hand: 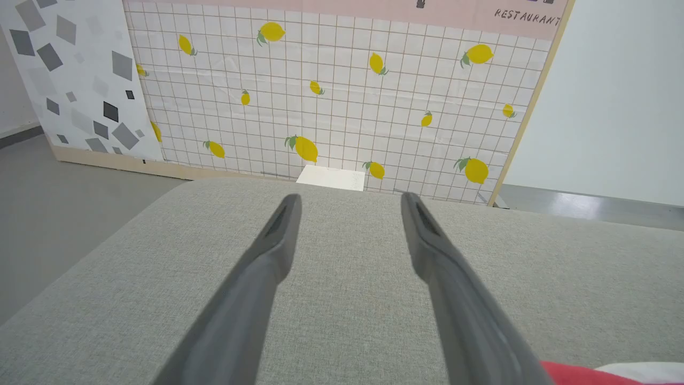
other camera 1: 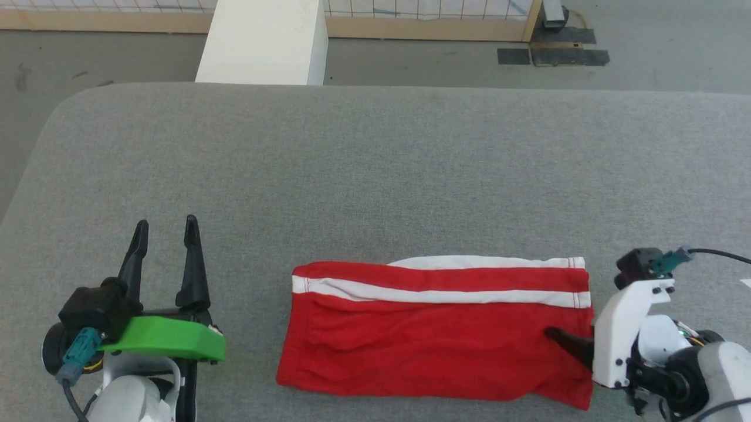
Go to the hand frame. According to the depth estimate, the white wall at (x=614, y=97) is 0.87 metres from the camera.
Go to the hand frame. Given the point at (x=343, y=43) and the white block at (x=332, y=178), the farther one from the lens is the white block at (x=332, y=178).
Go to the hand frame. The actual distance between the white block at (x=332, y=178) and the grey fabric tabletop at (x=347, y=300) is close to 0.66 metres.
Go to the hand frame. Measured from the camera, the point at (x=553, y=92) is 0.89 metres away.
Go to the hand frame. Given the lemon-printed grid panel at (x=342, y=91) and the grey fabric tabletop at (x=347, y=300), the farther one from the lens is the lemon-printed grid panel.
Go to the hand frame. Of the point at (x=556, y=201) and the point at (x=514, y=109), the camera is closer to the point at (x=514, y=109).
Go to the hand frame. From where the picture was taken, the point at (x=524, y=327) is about 0.23 metres away.
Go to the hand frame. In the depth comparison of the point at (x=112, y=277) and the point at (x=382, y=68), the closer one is the point at (x=112, y=277).
